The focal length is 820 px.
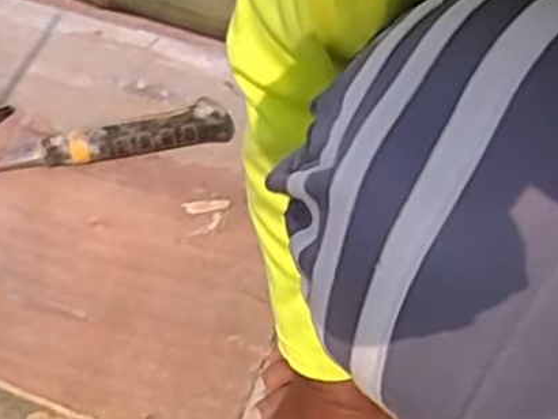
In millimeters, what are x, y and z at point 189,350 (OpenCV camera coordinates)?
(-65, 103, 595)

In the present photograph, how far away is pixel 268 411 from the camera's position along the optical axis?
0.554 m

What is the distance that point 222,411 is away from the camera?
567 mm

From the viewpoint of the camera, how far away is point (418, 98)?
0.672ft

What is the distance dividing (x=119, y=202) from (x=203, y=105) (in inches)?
4.42

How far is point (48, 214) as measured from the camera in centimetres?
65.7

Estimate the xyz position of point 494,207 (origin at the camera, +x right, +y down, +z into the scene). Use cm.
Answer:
(4.8, 0.0, 18.8)

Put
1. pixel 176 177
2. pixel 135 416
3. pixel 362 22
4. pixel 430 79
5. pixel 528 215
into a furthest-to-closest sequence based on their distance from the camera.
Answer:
pixel 176 177 > pixel 135 416 > pixel 362 22 > pixel 430 79 > pixel 528 215

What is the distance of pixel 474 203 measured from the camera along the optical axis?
0.190m

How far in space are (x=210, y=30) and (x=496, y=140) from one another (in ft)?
2.395

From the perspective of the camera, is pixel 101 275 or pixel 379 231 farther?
pixel 101 275

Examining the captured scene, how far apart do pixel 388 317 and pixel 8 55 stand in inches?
25.54

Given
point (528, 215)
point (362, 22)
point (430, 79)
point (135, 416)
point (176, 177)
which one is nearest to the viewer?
point (528, 215)

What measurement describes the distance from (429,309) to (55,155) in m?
0.532

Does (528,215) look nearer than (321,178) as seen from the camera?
Yes

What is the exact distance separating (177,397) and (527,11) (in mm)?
429

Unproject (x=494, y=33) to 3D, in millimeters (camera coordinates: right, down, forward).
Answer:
(52, -42, 204)

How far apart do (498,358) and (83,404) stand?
422 mm

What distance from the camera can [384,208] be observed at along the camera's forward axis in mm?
201

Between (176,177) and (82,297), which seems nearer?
(82,297)

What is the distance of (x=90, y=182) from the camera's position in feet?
2.247

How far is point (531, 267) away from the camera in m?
0.184

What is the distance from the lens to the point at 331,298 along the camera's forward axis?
22.4 centimetres
